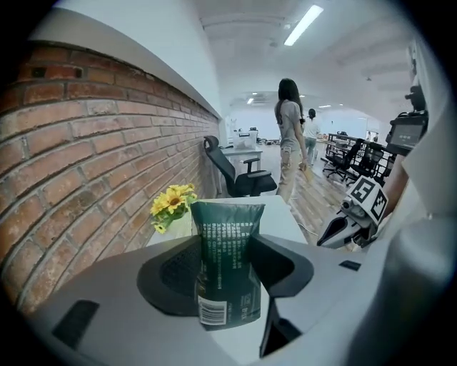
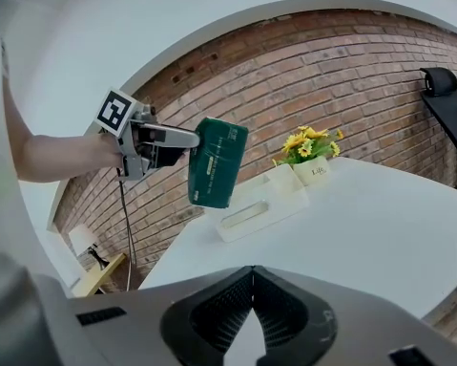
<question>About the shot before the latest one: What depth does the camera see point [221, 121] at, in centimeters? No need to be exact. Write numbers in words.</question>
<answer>Two hundred seventy centimetres.</answer>
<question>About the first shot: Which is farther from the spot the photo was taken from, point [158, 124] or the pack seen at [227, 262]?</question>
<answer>Point [158, 124].</answer>
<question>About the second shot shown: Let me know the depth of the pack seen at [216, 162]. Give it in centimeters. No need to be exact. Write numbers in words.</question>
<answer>Twenty-five centimetres.</answer>
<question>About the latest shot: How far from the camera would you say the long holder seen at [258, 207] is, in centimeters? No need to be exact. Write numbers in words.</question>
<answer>Thirty-two centimetres.</answer>
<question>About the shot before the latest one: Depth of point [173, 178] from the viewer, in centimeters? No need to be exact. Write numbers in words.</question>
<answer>Sixty centimetres.</answer>
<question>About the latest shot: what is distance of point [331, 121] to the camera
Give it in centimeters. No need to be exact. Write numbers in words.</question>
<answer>Fifty-one centimetres.</answer>
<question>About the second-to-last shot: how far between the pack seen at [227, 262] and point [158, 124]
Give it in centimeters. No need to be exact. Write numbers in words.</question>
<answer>Sixty-four centimetres.</answer>
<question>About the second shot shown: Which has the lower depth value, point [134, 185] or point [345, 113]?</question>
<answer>Point [345, 113].</answer>
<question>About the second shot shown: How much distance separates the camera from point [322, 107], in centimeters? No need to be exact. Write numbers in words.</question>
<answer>Fifty centimetres.</answer>
